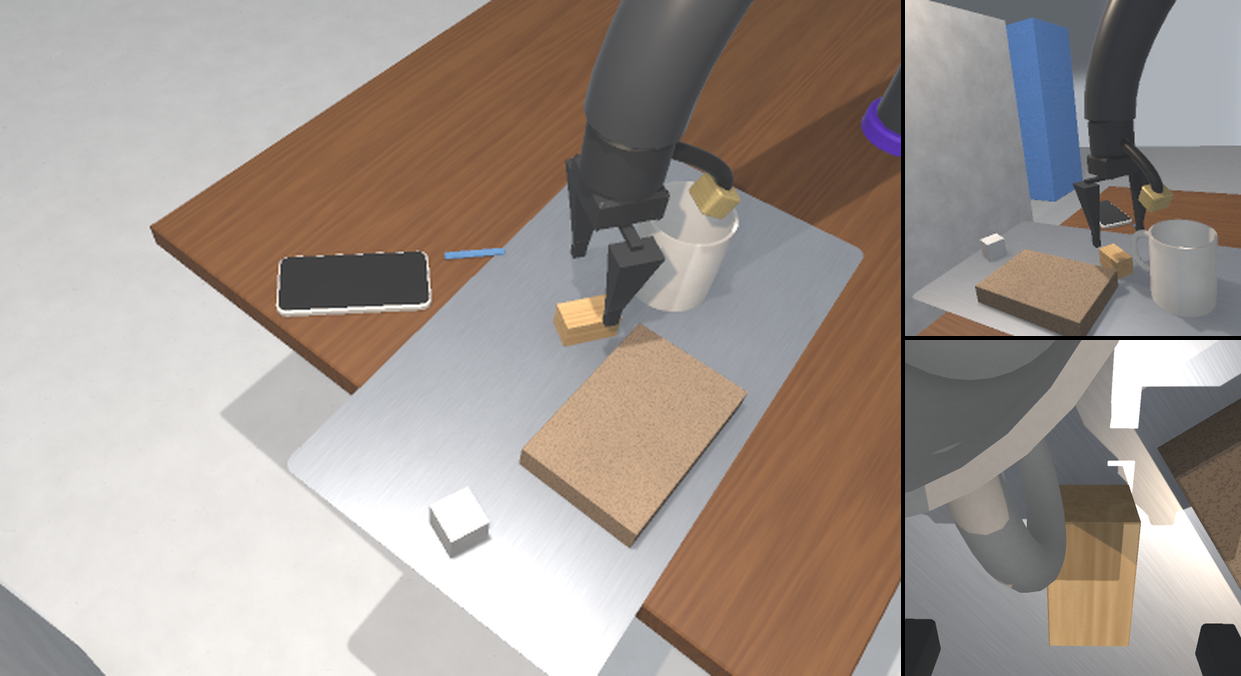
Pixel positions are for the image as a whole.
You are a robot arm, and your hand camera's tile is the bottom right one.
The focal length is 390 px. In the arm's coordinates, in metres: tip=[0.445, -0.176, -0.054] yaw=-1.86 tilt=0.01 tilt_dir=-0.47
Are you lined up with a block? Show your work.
Block: pixel (1095, 567)
Where the gripper would land: (1067, 583)
Offset right in the picture ≈ 0.008 m
Offset up in the picture ≈ 0.007 m
Picture right, in the arm's axes = (cos(yaw), sin(yaw)) = (cos(-1.86), sin(-1.86)) = (-0.285, -0.958)
Picture up, in the arm's axes = (-sin(yaw), cos(yaw)) = (0.958, -0.285)
Move = offset right × picture right + offset up × picture up = 0.008 × (-0.285, -0.958) + 0.007 × (0.958, -0.285) = (0.004, -0.010) m
Target = tip + move = (0.445, -0.176) + (0.004, -0.010) = (0.449, -0.186) m
Distance to move = √(0.004² + (-0.010)²) = 0.011 m
Lined up (within 0.02 m)? 0.011 < 0.02, so yes
